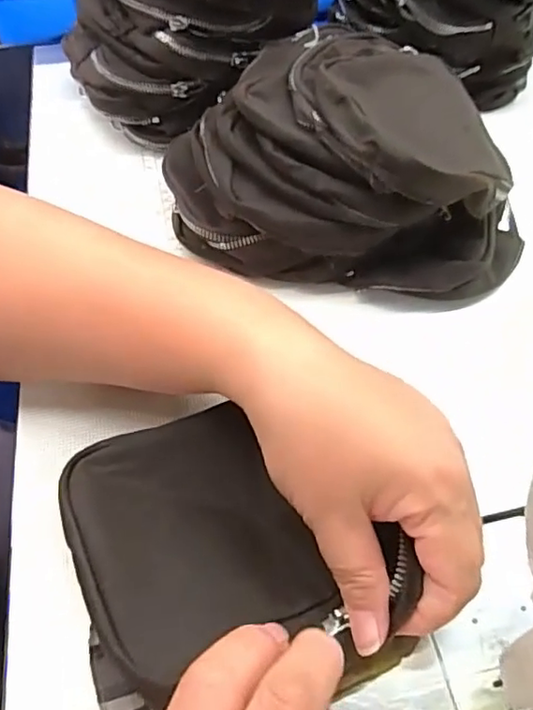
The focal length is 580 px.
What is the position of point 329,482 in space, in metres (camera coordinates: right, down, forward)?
(0.025, 0.048, 0.229)

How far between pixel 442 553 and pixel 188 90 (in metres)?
0.347

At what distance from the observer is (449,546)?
0.726 feet

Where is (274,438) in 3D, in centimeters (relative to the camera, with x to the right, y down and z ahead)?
(0.4, 3.2, 23.3)

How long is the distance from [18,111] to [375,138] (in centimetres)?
43.1

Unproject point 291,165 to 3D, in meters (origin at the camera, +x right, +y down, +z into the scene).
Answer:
(0.015, -0.110, 0.327)

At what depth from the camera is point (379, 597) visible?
0.235 meters

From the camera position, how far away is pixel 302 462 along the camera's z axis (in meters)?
0.230

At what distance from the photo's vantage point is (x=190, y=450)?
0.278 meters

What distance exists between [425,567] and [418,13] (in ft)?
1.303

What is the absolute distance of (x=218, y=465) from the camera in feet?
0.912

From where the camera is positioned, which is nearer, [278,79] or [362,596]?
[362,596]

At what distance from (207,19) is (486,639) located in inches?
15.41

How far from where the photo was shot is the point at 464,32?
43.5 cm

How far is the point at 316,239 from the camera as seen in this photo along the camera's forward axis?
1.111ft

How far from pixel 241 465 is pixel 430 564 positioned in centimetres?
9.5

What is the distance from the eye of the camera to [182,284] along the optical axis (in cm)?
26.1

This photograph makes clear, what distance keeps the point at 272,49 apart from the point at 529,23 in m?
0.229

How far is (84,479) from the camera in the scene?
0.270m
